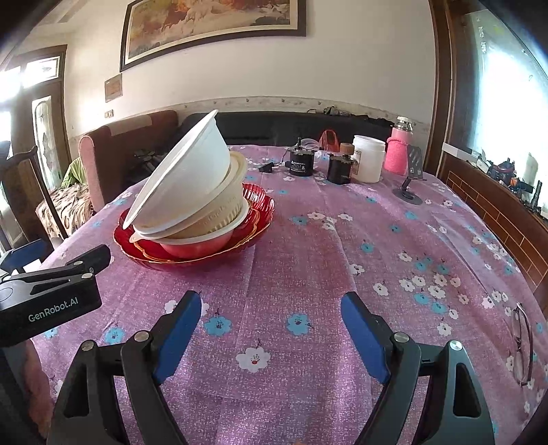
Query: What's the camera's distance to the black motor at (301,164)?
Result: The black motor at (301,164) sits about 18.3 inches away.
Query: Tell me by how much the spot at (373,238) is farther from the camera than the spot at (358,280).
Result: Approximately 2.6 inches.
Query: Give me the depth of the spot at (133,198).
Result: Around 14.0 inches.
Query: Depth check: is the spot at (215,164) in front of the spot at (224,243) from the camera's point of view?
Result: yes
